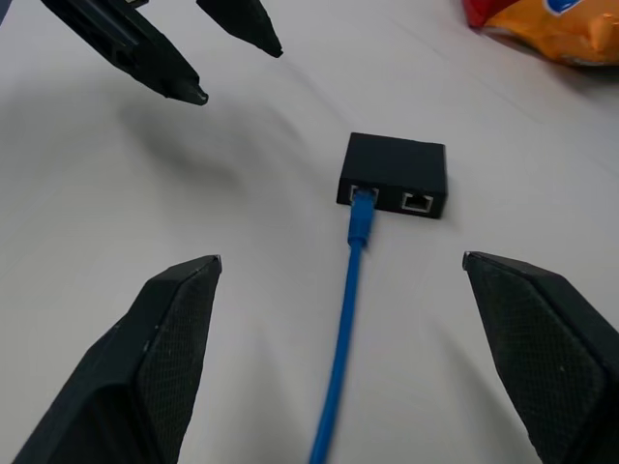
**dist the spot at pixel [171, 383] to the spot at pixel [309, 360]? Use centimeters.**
The distance is about 8.2 centimeters.

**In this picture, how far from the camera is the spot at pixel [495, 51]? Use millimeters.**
It's 344 millimeters away.

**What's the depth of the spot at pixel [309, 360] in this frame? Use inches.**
The camera is 5.6 inches from the spot at pixel [309, 360].

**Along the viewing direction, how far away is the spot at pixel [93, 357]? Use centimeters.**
Depth: 6.0 centimeters.

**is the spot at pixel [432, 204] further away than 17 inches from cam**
no

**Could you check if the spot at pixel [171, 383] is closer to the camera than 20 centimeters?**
yes

